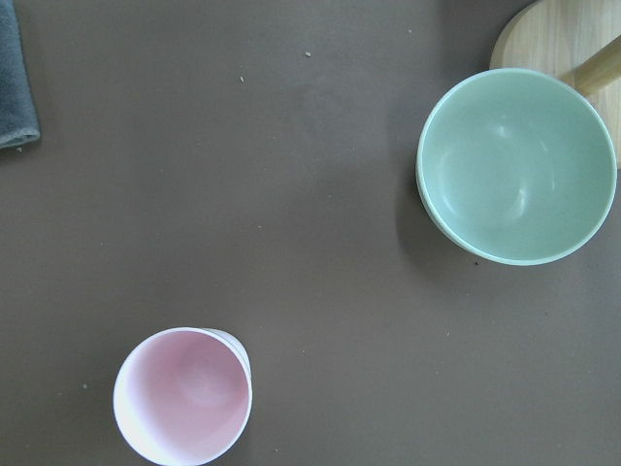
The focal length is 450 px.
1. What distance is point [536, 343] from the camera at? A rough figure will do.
13 in.
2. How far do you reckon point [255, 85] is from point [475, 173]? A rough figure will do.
7 in or so.
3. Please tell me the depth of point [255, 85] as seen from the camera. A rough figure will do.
14 in, roughly.
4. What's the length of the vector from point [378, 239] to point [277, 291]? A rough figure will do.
It's about 3 in.
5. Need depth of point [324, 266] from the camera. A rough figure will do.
That's 13 in.
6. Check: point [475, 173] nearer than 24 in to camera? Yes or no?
Yes
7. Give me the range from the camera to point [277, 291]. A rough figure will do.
About 13 in.
